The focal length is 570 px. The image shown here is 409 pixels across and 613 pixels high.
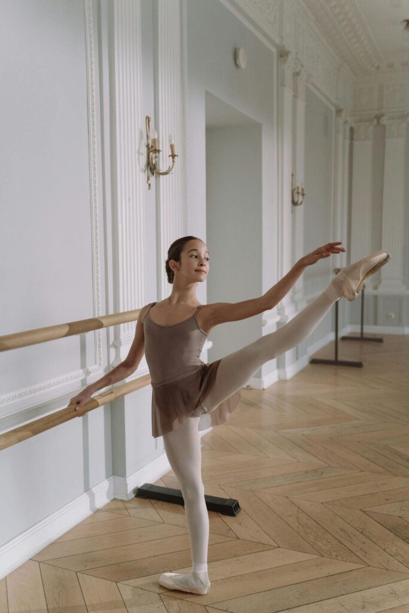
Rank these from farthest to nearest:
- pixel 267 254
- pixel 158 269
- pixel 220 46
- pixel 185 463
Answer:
pixel 267 254 → pixel 220 46 → pixel 158 269 → pixel 185 463

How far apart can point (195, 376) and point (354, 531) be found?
1305 mm

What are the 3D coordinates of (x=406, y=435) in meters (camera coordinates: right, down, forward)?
(1.49, 0.95, 4.20)

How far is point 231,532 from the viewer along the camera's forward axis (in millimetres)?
2809

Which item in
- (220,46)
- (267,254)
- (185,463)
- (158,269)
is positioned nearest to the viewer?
(185,463)

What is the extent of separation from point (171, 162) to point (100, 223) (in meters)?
0.90

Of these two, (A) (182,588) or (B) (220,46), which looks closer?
(A) (182,588)

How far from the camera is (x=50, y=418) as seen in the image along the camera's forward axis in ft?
7.69

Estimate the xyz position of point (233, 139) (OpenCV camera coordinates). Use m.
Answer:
(0.27, -1.58, 5.41)

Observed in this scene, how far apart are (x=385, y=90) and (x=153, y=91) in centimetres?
631

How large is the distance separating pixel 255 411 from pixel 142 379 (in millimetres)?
1935

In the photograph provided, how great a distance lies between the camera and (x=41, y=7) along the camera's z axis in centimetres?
251

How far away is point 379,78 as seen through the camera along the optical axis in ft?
28.2

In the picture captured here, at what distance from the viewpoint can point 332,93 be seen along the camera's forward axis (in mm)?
7711

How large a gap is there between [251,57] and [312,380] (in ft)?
10.4

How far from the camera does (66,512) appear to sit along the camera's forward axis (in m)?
2.82

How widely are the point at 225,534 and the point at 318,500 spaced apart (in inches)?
24.5

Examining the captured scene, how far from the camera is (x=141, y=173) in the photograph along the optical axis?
3289 mm

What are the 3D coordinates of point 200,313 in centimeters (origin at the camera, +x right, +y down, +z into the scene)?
(-2, 3, 213)

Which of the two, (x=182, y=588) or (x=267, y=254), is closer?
(x=182, y=588)

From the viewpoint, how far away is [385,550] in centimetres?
260

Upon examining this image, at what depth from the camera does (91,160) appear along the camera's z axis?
9.47 ft

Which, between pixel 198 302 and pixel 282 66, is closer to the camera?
pixel 198 302
